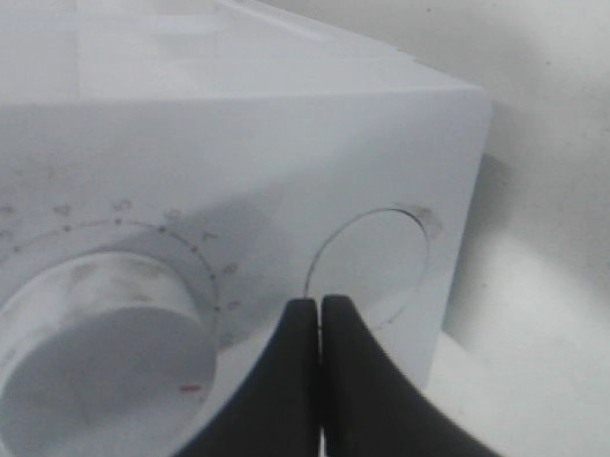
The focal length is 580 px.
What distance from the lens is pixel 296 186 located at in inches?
4.65

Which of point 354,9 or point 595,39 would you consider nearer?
point 595,39

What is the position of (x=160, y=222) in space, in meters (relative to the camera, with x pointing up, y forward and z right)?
(0.001, 0.107, -0.027)

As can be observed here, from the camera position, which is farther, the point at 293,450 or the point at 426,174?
the point at 426,174

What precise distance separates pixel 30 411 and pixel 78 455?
0.045 ft

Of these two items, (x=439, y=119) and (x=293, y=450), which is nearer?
(x=293, y=450)

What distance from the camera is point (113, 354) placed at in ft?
0.319

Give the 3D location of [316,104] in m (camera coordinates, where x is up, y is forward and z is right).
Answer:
(0.025, 0.113, 0.002)

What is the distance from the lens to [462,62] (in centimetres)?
16.4

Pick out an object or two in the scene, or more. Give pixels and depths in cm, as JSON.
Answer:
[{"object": "flat round disc", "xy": [369, 269], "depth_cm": 13.8}, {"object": "white dial knob", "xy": [99, 362], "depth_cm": 9.7}]

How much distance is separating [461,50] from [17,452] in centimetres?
14.3

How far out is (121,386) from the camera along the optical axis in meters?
0.101

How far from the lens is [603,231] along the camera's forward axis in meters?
0.132

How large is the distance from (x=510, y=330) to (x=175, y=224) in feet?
0.331

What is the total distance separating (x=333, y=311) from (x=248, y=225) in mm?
24

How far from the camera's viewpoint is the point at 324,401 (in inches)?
3.97

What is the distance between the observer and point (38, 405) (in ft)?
0.312

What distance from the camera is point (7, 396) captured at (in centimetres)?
9.2
